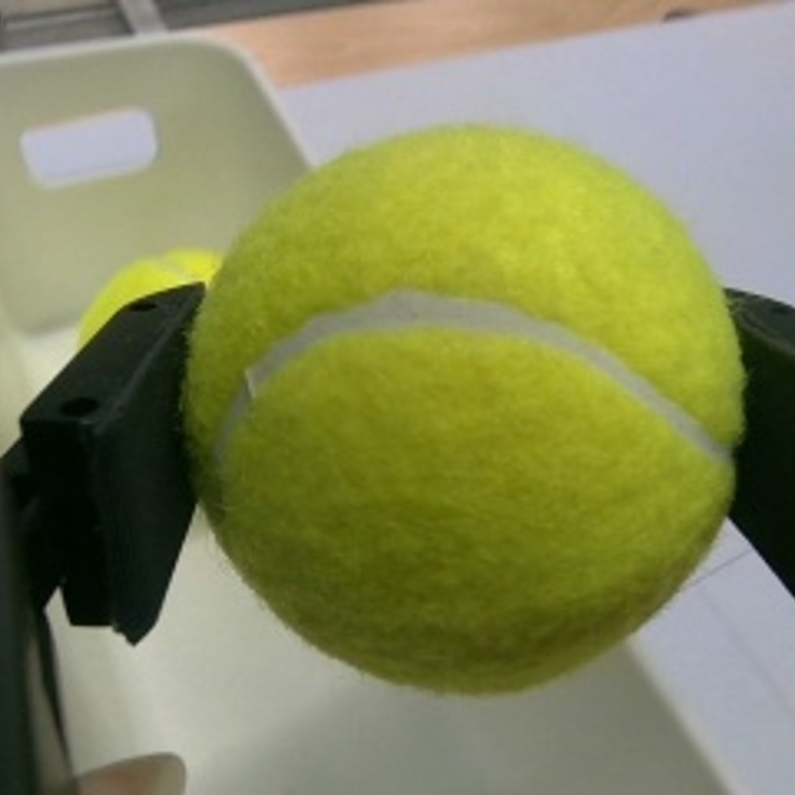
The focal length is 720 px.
Would a ruler show the tennis ball @ <465, 375> as wider than 12 cm? (Y/N)
N
